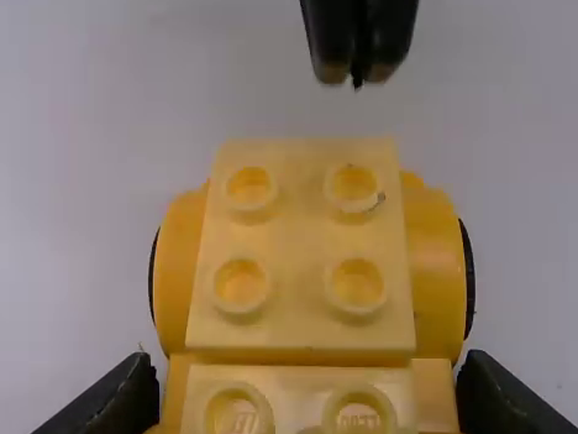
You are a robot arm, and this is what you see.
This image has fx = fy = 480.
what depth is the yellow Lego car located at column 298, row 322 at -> ~0.067 m
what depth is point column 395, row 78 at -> ~0.148 m
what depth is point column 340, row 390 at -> ~0.061 m
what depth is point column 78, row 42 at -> ~0.169 m
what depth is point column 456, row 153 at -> ~0.132 m
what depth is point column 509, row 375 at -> ~0.080 m
